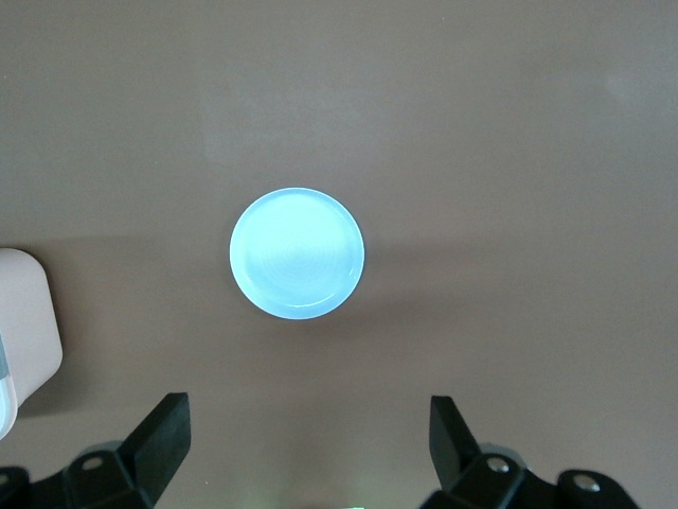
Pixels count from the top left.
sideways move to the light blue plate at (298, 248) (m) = left by 0.046
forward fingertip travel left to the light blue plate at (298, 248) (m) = 0.417
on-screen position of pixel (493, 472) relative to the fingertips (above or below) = below
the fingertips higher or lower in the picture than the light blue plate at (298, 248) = lower
